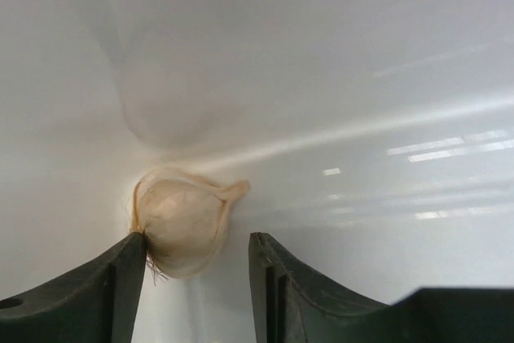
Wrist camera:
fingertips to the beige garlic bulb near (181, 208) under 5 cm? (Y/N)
Y
